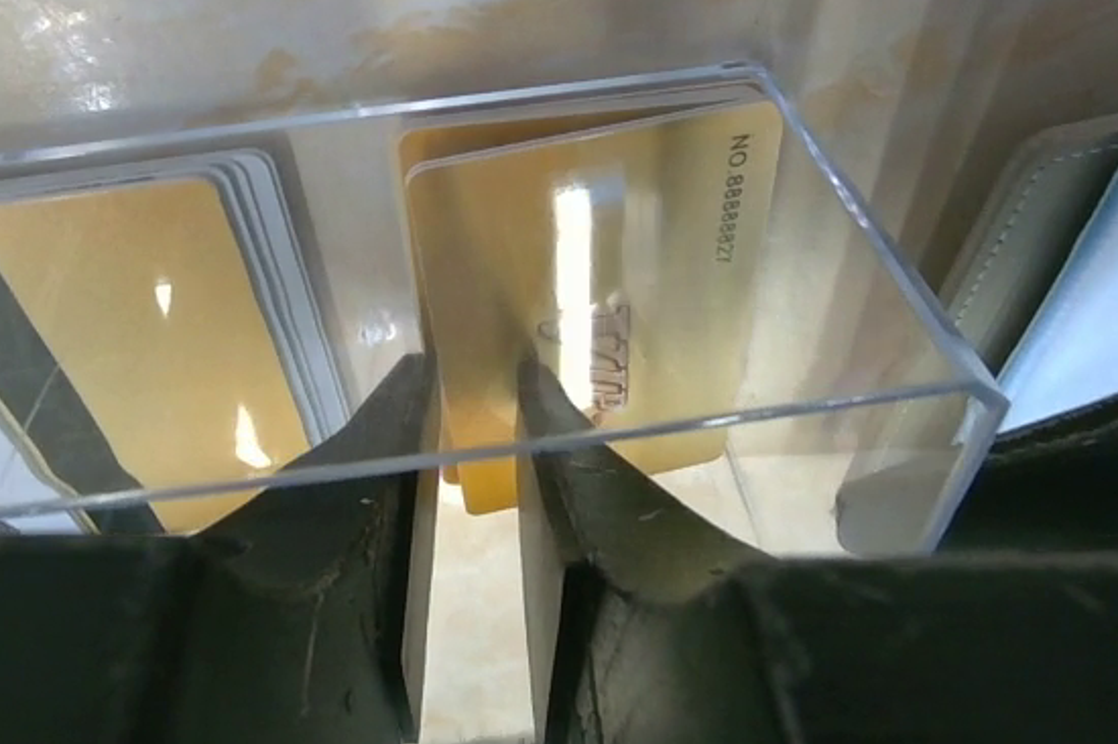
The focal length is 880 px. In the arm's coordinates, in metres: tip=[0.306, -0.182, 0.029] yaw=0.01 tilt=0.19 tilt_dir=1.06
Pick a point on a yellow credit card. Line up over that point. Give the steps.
Yellow credit card: pixel (588, 232)
Spot straight below the gripper: (473, 388)
Error right in the picture ≈ 0.017 m
Error up in the picture ≈ 0.030 m
Picture right, in the arm's axes = (cos(yaw), sin(yaw)) = (cos(0.01), sin(0.01)) = (1.000, 0.010)
Picture up, in the arm's axes = (-sin(yaw), cos(yaw)) = (-0.010, 1.000)
Move = error right · picture right + error up · picture up = 0.017 · (1.000, 0.010) + 0.030 · (-0.010, 1.000) = (0.017, 0.030) m
New position = tip + move = (0.306, -0.182) + (0.017, 0.030) = (0.323, -0.152) m
Length of the move = √(0.017² + 0.030²) = 0.034 m
Lined up before the move (within 0.02 m)? 0.034 ≥ 0.02, so no
